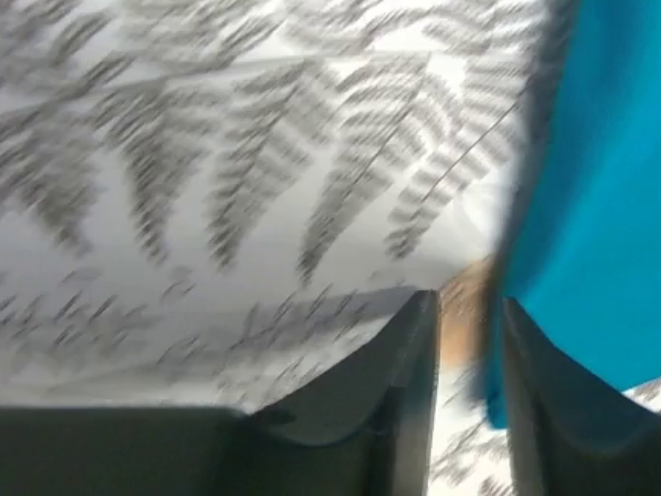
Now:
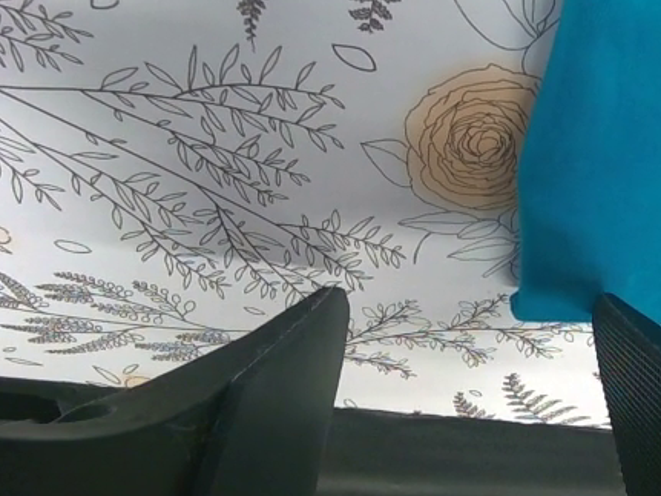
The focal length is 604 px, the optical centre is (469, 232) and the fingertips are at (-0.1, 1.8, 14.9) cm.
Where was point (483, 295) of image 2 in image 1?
[470, 423]
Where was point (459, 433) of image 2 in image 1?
out of view
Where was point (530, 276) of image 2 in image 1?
[501, 390]
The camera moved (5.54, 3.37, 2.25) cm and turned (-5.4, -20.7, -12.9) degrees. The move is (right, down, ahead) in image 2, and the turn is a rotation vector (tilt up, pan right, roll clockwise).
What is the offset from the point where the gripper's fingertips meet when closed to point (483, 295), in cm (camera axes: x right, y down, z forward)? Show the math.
Match in image 1: (470, 423)
Lens distortion: small
With the camera's turn undone = (470, 423) rotated by (5.4, 20.7, 12.9) degrees = (654, 391)
Shift in x = 654 − 483 = 171 px
Pixels from centre = 654 − 469 = 185 px
Depth = (focal length × move right − pixels from centre × move ahead) ÷ shift = (604 × 5.54 − 185 × 2.25) ÷ 171 = (3346.16 − 416.25) ÷ 171 = 2929.91 ÷ 171 = 17.1 cm
Right of the camera = (x − centre x) × depth ÷ focal length = (483 − 469) × 17.1 ÷ 604 = 0.4 cm
Down from the camera = (y − centre y) × depth ÷ focal length = (295 − 232) × 17.1 ÷ 604 = 1.8 cm
Offset = (right, down, depth) − fingertips = (0.4, 1.8, 17.1) − (-0.1, 1.8, 14.9) = (0.5, 0.0, 2.2) cm
Between the fingers? maybe
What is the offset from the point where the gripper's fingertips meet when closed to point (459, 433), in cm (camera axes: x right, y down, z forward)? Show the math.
Match in image 1: out of view, so can't triangulate
Depth ≈ 22.4 cm
Right of the camera = (x − centre x) × depth ÷ focal length = (459 − 469) × 22.4 ÷ 604 = -0.4 cm
Down from the camera = (y − centre y) × depth ÷ focal length = (433 − 232) × 22.4 ÷ 604 = 7.5 cm
Offset = (right, down, depth) − fingertips = (-0.4, 7.5, 22.4) − (-0.1, 1.8, 14.9) = (-0.3, 5.7, 7.5) cm
Between the fingers? no
